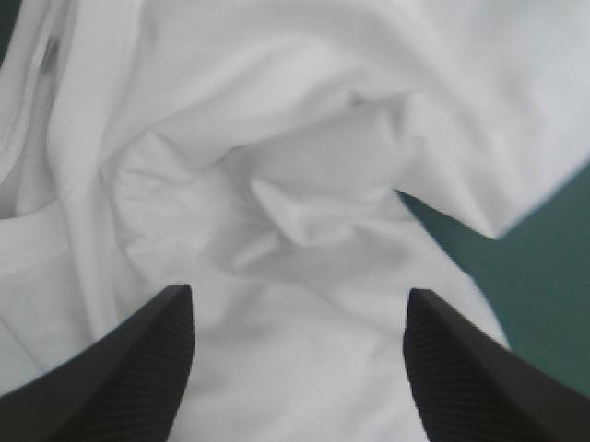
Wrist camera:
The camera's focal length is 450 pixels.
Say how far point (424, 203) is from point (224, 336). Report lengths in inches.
Around 4 in.
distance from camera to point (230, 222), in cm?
Its depth is about 21 cm.
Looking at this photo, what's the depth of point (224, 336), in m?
0.20 m, roughly.
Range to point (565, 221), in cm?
Around 19 cm.
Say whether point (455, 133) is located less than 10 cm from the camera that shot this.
no
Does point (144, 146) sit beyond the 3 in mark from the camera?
yes
